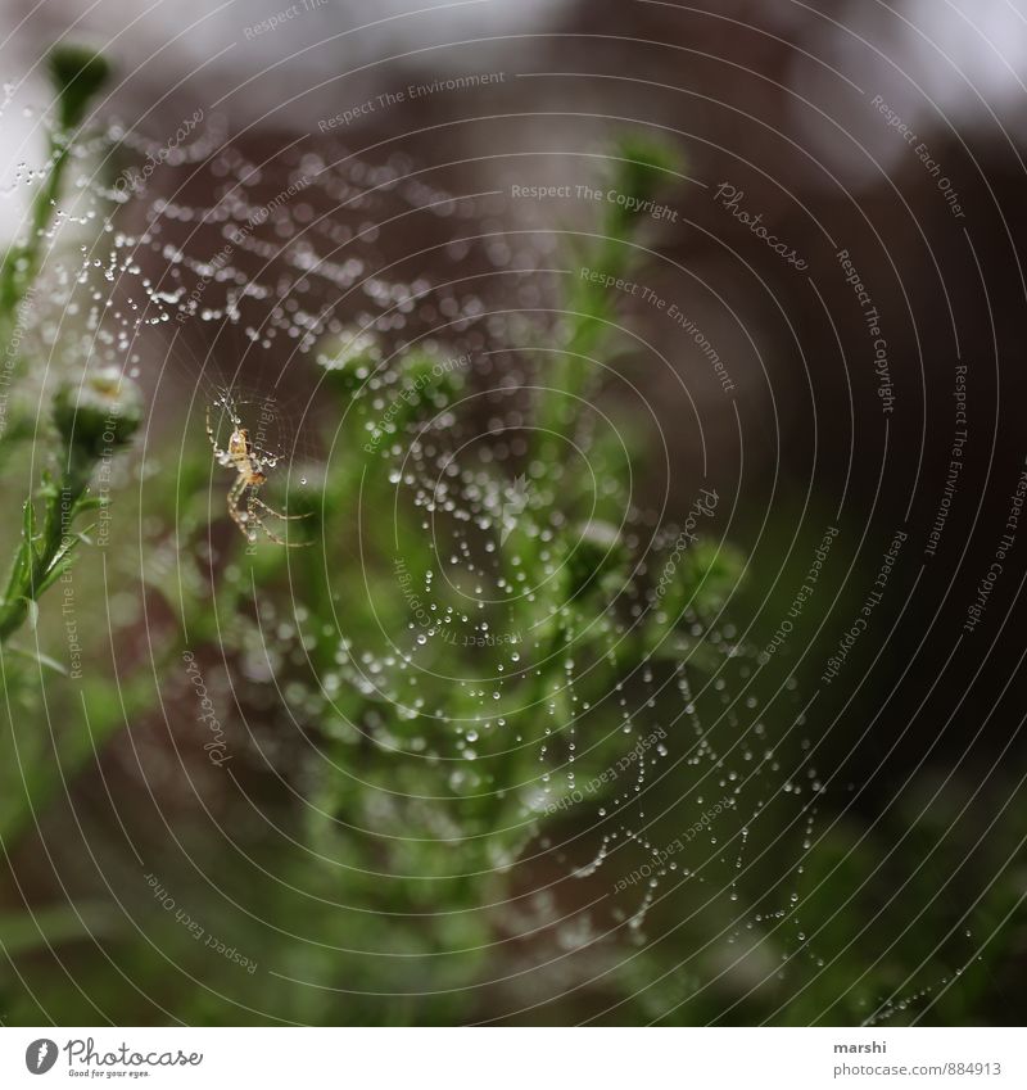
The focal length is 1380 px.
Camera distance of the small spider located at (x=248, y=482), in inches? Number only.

6.2

